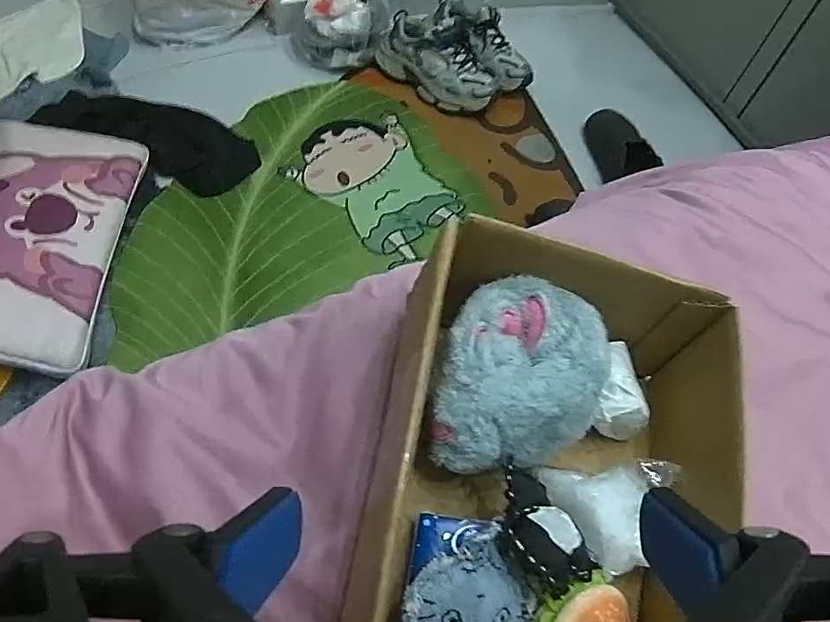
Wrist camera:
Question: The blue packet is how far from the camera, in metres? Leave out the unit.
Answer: 0.273

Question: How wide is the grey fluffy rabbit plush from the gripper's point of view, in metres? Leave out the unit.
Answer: 0.072

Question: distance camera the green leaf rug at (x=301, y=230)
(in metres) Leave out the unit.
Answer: 0.923

